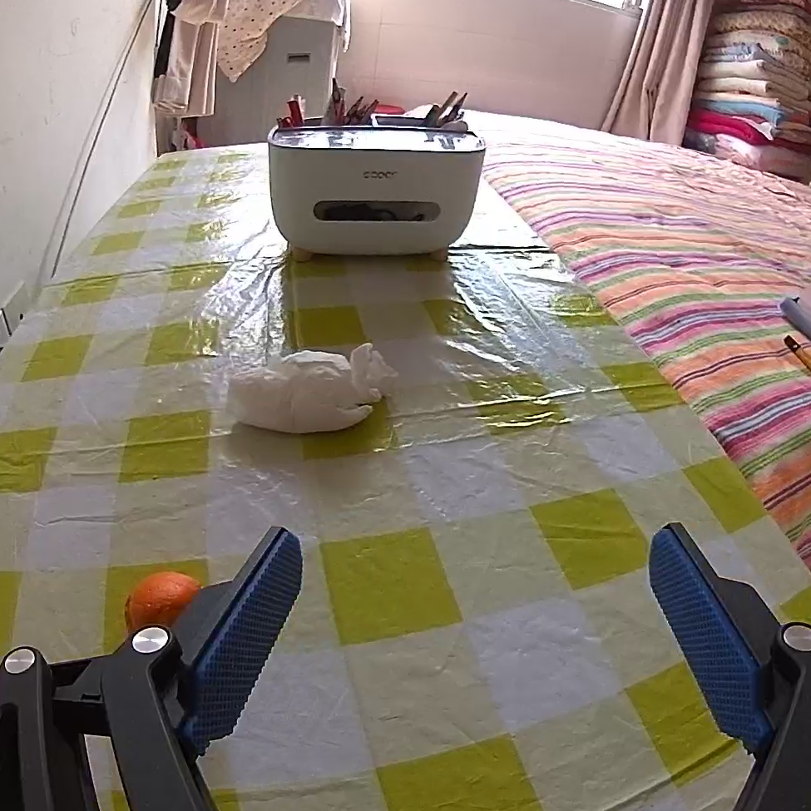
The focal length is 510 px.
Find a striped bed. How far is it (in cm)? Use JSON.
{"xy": [761, 290], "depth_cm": 56.6}
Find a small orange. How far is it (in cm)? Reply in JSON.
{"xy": [162, 596], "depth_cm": 16.3}
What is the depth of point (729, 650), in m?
0.071
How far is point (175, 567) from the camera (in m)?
0.207
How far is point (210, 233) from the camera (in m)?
0.487
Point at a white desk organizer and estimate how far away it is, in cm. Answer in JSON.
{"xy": [376, 189], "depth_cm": 40.9}
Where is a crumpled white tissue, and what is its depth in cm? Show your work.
Pixel: (304, 398)
Opposite edges: (307, 350), (316, 432)
Apparent size = sqrt((316 - 307)**2 + (432 - 350)**2) = 82 px
Physical size ~ 4.7 cm
Depth = focal length * physical size / apparent size = 510 * 4.7 / 82 = 29.2 cm
